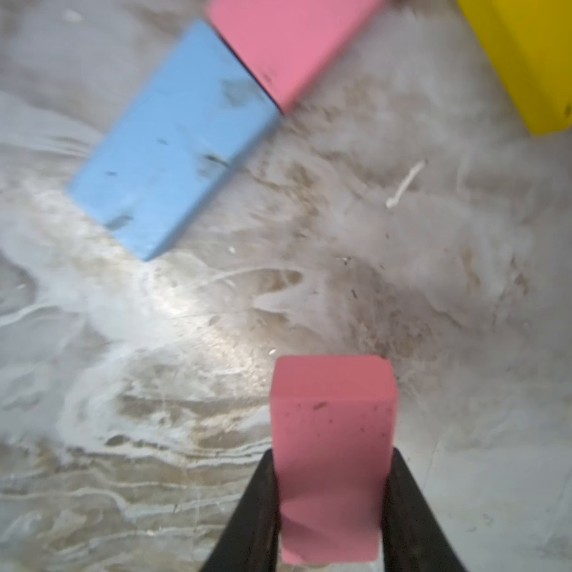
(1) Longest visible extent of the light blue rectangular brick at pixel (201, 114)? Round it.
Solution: 0.06 meters end to end.
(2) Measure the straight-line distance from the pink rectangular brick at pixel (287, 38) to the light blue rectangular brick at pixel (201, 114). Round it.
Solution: Estimated: 0.03 meters.
